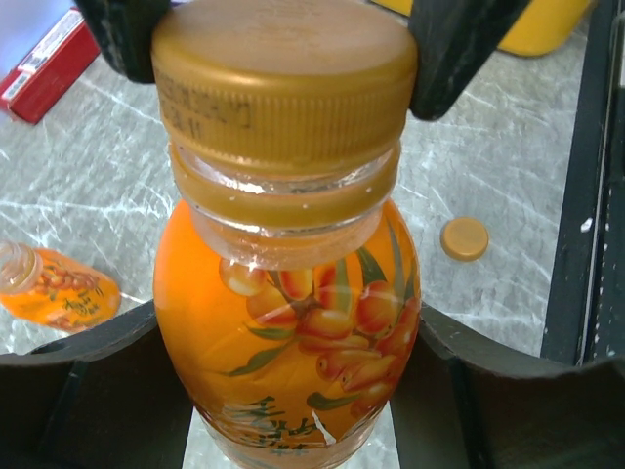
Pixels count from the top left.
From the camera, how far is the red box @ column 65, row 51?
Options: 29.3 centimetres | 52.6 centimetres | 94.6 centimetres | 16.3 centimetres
52.6 centimetres
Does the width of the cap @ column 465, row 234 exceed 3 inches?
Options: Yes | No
No
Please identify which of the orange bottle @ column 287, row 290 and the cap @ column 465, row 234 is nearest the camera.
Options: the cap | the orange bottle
the orange bottle
